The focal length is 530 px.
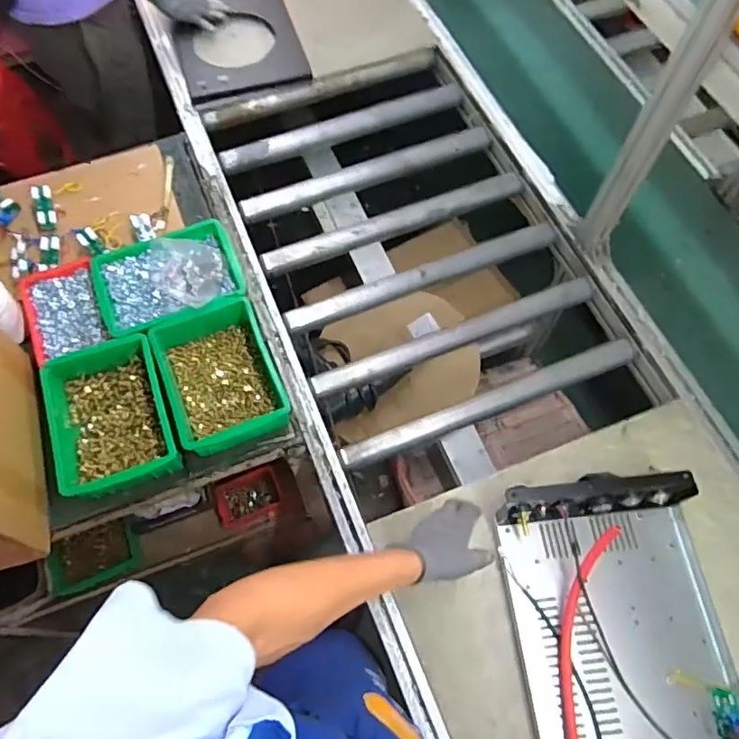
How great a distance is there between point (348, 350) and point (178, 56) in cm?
86.2

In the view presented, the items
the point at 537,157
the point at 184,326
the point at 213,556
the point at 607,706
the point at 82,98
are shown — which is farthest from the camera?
the point at 82,98

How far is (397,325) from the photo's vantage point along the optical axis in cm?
130.6

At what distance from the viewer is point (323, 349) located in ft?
4.089

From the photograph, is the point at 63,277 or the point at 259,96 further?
the point at 259,96

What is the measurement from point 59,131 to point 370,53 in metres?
1.193

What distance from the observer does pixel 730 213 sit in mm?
1155

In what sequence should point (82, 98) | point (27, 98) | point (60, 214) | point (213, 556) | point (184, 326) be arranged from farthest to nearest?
point (27, 98) > point (82, 98) > point (213, 556) > point (60, 214) > point (184, 326)

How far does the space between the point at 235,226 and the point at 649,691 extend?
3.637 feet

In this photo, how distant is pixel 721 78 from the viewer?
782 millimetres

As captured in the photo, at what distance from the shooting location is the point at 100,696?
0.249 meters

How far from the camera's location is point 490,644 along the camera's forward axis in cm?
76.8

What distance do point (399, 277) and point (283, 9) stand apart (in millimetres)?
878

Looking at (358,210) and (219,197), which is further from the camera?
(358,210)

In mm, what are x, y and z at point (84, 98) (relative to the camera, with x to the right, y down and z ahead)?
(-757, -710, 1475)

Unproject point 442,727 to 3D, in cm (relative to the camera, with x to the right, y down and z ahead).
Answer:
(10.4, 51.6, 72.3)

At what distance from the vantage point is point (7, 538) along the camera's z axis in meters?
0.700

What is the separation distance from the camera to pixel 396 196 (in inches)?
60.14

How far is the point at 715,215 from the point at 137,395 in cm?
122.0

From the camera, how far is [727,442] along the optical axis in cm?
92.5

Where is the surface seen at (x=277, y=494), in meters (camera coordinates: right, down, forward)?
(-0.218, 0.300, 1.235)

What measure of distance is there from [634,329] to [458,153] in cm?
54.4
